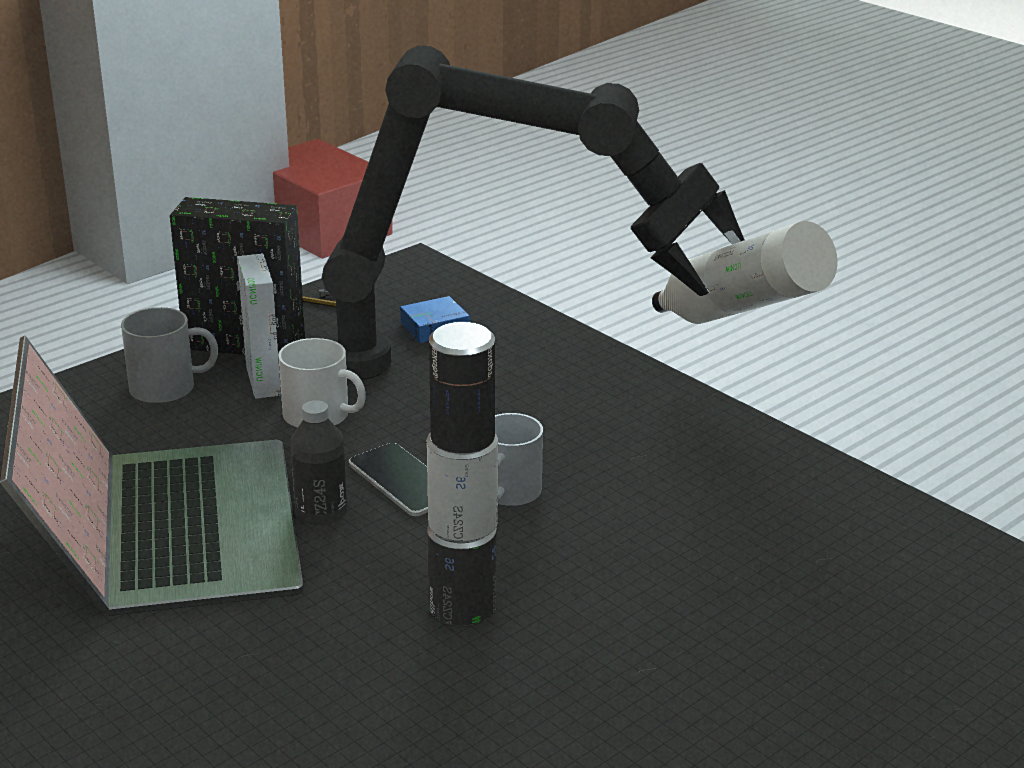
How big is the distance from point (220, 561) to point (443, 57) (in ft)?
2.288

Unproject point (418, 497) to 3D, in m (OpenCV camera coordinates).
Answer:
(-0.113, 0.137, 1.962)

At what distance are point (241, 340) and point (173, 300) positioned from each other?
7.558ft

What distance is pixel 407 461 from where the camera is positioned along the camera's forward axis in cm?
203.3

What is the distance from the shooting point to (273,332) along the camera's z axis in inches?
84.24

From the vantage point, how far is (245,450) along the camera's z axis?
2045mm

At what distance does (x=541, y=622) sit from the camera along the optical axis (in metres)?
1.766

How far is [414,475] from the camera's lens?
2005 mm

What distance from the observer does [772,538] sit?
1908mm

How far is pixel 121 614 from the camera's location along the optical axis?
177.3cm

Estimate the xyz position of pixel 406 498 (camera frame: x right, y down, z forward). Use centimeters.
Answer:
(-12.8, 13.8, 196.0)

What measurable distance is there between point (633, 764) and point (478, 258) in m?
3.275

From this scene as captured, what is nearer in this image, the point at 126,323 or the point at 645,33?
the point at 126,323

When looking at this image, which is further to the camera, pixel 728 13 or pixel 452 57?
pixel 728 13

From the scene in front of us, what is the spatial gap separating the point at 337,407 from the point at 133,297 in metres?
2.557

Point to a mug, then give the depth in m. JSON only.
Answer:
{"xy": [519, 458], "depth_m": 1.932}

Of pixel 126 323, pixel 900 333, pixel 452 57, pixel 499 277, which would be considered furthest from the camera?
pixel 452 57

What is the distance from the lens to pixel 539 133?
18.528ft
